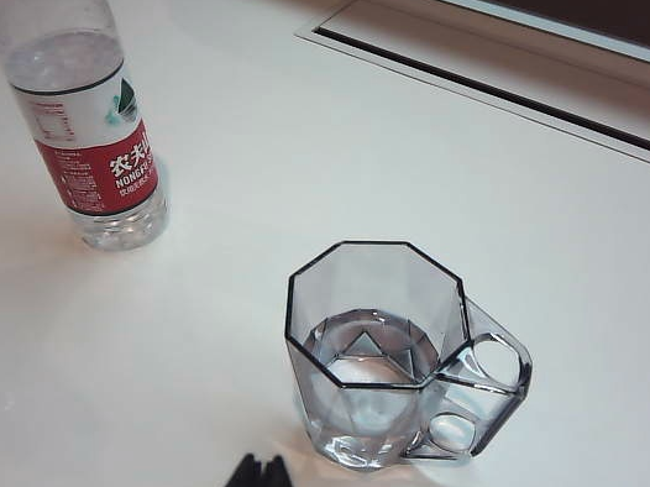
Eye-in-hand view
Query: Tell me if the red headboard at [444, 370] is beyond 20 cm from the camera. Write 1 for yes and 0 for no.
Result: not found
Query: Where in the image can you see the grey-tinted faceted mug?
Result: [387, 349]
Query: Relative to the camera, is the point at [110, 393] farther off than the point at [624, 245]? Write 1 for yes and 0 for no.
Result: 0
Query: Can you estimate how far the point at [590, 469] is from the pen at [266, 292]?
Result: no pen in view
